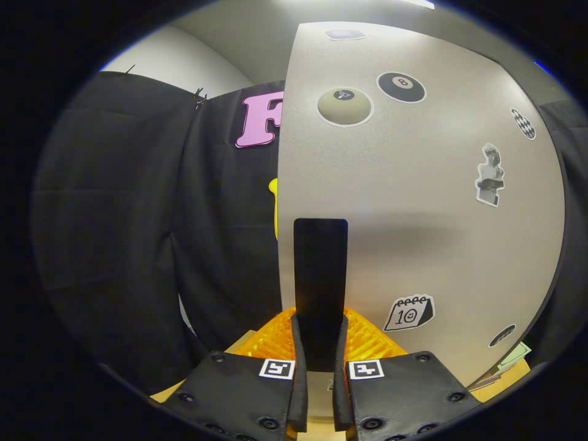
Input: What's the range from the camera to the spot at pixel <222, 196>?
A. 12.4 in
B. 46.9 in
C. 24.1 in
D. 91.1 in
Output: C
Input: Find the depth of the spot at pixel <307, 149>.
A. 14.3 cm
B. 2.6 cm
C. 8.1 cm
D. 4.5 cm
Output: A
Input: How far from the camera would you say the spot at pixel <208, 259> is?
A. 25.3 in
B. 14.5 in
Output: A
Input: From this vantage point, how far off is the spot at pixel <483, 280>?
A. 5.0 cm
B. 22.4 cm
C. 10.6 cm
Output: C
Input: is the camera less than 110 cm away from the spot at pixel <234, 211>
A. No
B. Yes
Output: B
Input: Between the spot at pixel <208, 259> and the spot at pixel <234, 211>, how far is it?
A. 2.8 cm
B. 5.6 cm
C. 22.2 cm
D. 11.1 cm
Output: C
